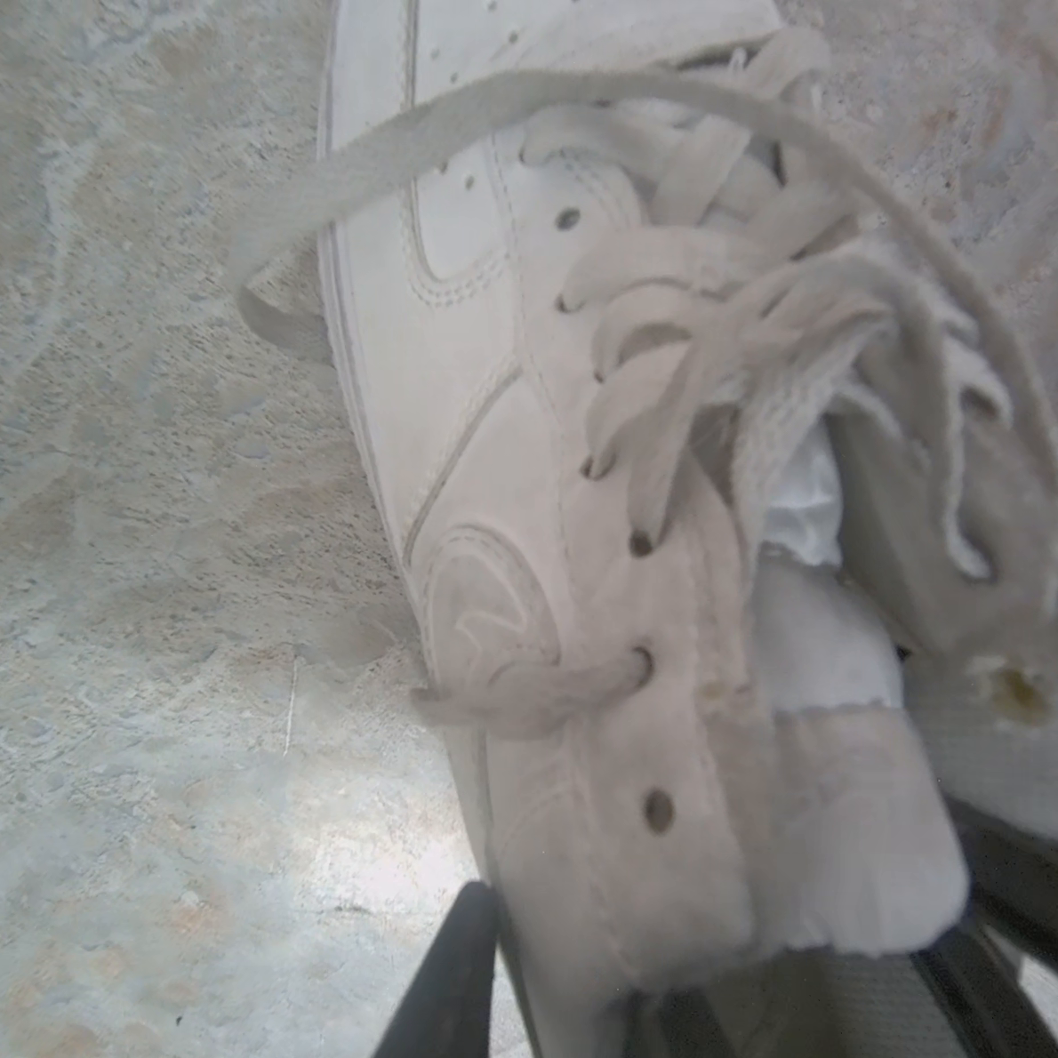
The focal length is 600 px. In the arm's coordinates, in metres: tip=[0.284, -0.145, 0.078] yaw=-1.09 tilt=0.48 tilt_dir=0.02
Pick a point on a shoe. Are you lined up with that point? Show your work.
Shoe: pixel (628, 209)
Going straight down, the gripper lands at: (498, 757)
Gap right in the picture ~ 0.016 m
Gap up in the picture ~ 0.106 m
Picture right, in the arm's axes = (cos(yaw), sin(yaw)) = (cos(-1.09), sin(-1.09)) = (0.462, -0.887)
Picture up, in the arm's axes = (-sin(yaw), cos(yaw)) = (0.887, 0.462)
Move = gap right * picture right + gap up * picture up = 0.016 * (0.462, -0.887) + 0.106 * (0.887, 0.462) = (0.101, 0.035) m
Goal = tip + move = (0.284, -0.145) + (0.101, 0.035) = (0.385, -0.110) m
Distance to move = sqrt(0.101**2 + 0.035**2) = 0.107 m
Lined up (within 0.02 m)? 0.107 >= 0.02, so no
